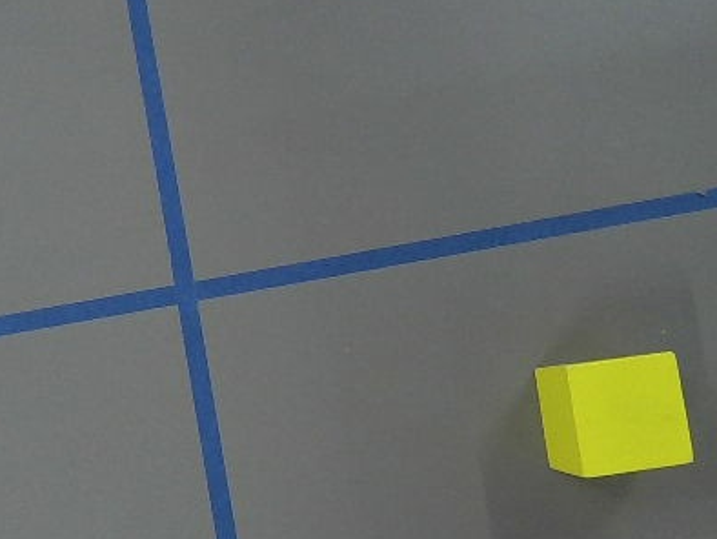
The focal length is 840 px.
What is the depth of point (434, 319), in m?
0.42
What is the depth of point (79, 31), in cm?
43.9
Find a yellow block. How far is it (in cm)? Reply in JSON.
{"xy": [612, 414], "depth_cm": 36.9}
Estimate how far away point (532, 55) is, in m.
0.44
